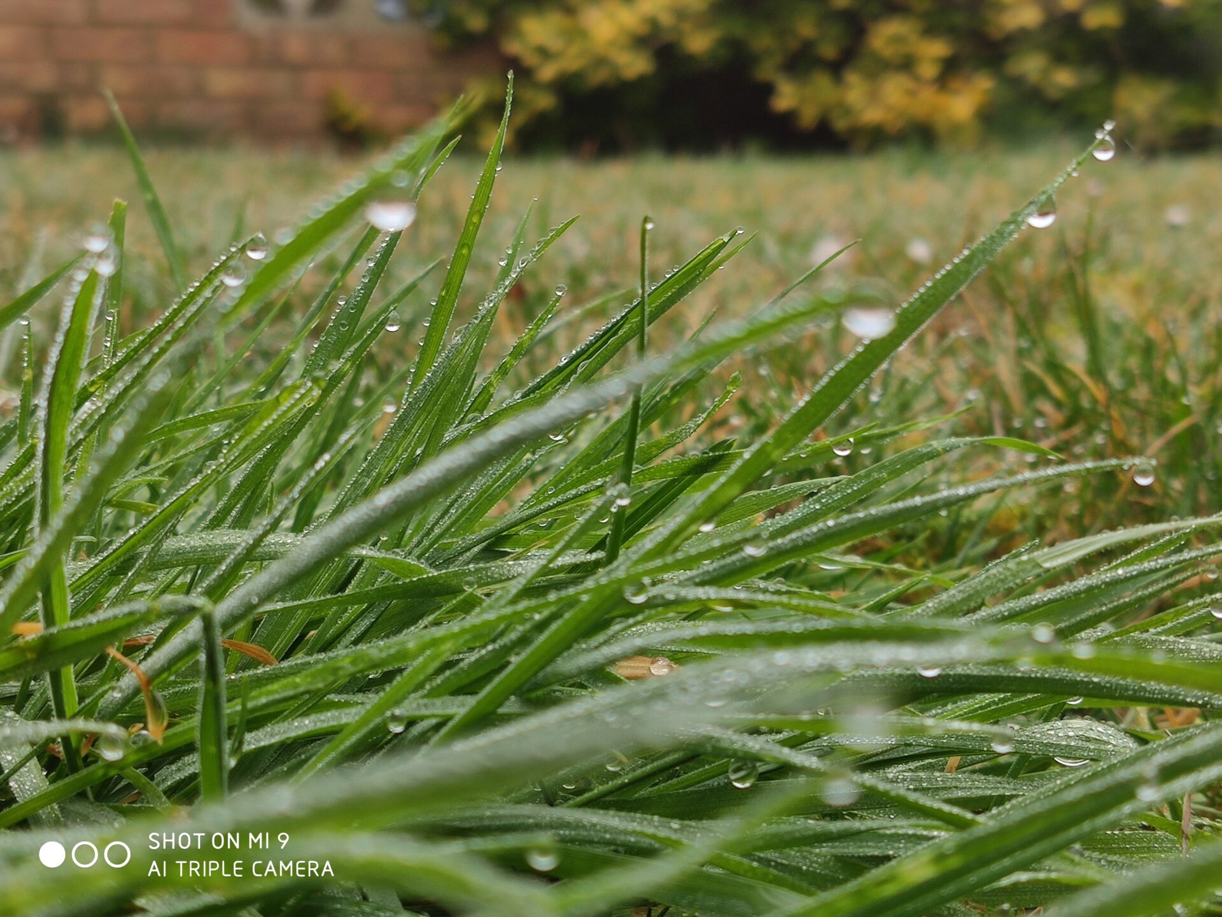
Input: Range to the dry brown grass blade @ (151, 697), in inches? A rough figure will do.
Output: 11 in
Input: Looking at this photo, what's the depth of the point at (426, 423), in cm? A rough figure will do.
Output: 36 cm
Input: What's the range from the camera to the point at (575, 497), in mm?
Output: 366 mm
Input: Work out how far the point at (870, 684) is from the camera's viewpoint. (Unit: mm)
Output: 299 mm
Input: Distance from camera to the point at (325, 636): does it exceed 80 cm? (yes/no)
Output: no
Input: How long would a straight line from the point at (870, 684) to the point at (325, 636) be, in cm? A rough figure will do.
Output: 11 cm
